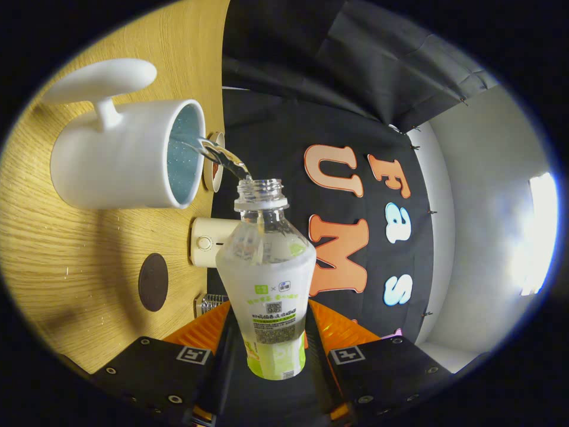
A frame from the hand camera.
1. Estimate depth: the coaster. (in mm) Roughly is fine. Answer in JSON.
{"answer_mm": 189}
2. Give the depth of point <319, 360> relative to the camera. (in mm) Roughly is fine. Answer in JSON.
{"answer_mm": 65}
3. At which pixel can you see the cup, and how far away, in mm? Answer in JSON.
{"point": [126, 156], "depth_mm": 55}
